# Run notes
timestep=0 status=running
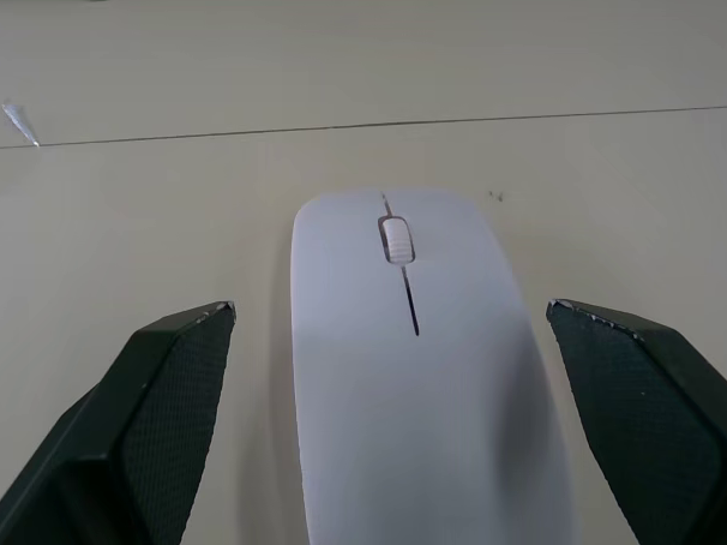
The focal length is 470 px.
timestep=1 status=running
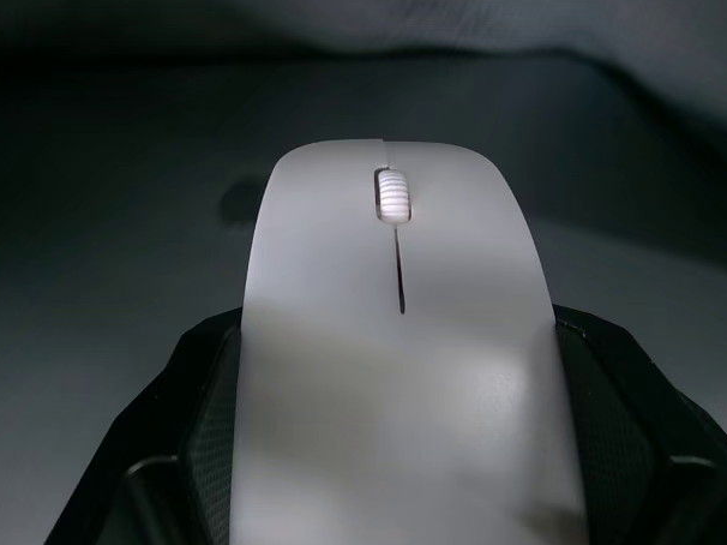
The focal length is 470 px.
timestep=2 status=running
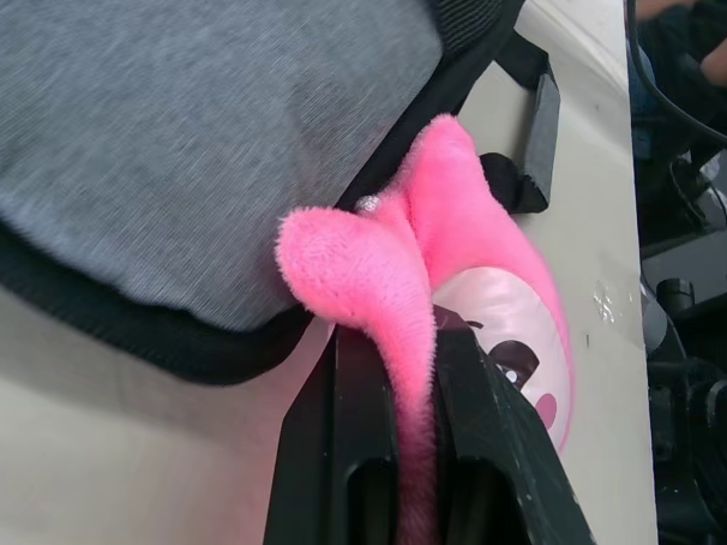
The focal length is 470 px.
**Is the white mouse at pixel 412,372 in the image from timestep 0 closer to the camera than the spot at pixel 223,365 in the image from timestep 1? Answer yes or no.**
No

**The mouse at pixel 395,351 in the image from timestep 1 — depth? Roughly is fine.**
79mm

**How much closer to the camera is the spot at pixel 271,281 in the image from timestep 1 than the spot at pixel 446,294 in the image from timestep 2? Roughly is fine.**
21mm

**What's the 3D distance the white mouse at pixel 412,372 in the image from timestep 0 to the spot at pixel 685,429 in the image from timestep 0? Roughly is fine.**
49mm

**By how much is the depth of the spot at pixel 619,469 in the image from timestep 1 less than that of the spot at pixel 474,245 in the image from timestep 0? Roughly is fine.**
62mm

